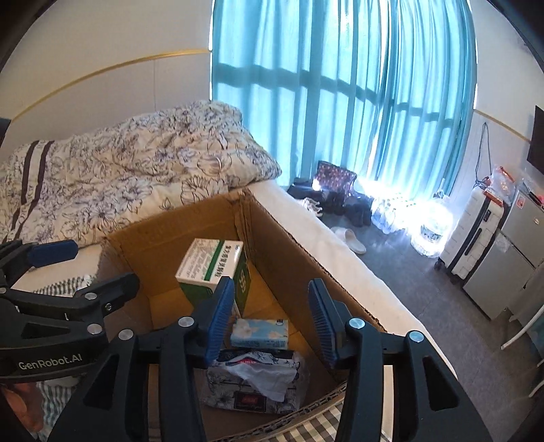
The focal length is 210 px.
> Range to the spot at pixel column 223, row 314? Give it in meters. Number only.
0.091
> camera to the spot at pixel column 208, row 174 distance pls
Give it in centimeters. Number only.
49.2
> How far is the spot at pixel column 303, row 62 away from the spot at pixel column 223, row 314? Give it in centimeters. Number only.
166.8
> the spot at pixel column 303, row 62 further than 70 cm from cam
Yep
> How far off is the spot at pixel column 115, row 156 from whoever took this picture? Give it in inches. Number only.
22.7
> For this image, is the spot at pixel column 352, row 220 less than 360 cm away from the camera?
Yep
